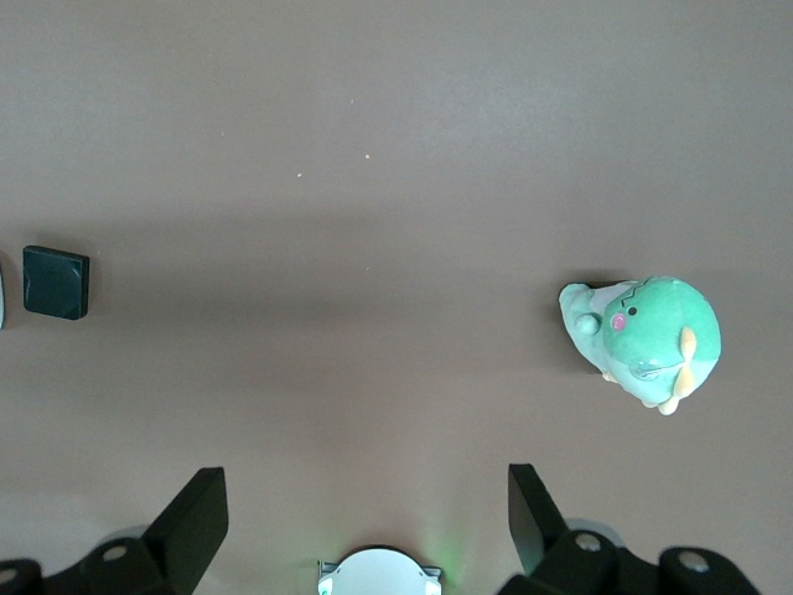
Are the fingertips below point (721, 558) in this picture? no
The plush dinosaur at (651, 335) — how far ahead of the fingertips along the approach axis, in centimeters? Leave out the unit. 27.3
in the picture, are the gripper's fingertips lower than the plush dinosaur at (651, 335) yes
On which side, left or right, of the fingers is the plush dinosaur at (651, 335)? right
